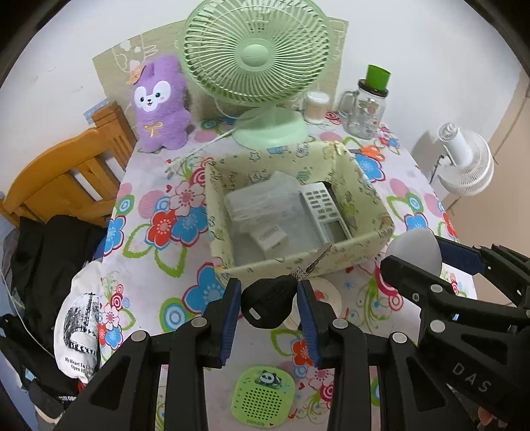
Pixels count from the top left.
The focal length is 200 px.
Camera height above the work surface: 11 in
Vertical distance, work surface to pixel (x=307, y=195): 1 in
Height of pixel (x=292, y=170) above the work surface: 2 in
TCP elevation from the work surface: 5 in
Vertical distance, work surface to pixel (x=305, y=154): 3 in
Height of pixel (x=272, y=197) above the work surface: 3 in
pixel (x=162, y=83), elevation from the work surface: 6 in
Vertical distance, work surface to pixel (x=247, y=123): 1 in
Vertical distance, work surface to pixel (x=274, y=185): 3 in
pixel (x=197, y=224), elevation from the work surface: 0 in
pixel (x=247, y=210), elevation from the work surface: 3 in
